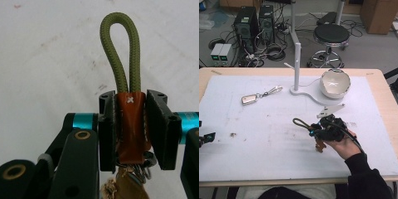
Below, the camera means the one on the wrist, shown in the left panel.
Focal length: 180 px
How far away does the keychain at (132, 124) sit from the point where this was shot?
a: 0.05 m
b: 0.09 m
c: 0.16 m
b

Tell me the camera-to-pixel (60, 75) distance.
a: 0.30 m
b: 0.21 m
b

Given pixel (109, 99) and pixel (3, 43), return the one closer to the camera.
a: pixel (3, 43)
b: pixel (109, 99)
b

